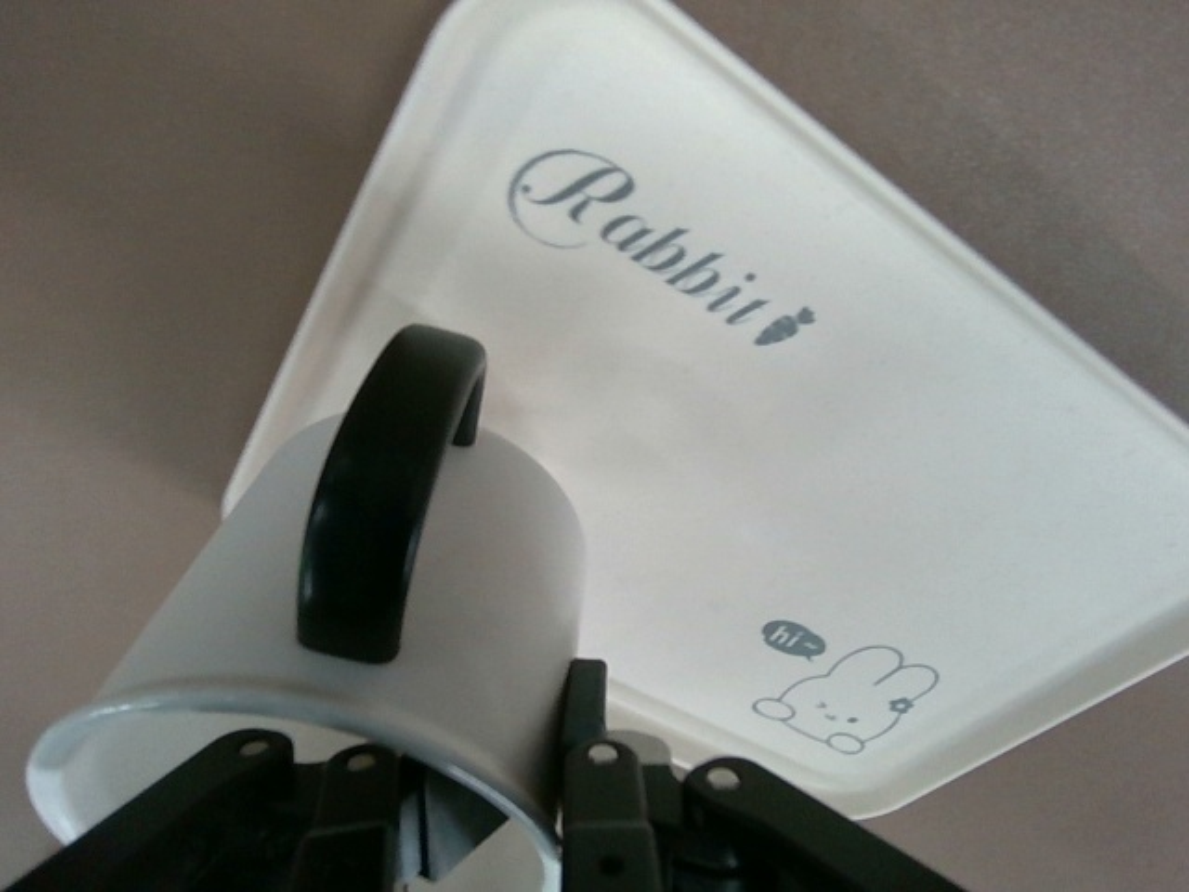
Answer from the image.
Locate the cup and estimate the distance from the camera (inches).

<485, 558>, 5.4 in

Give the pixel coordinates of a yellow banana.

There isn't a yellow banana in this view.

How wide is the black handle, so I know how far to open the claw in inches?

0.6 in.

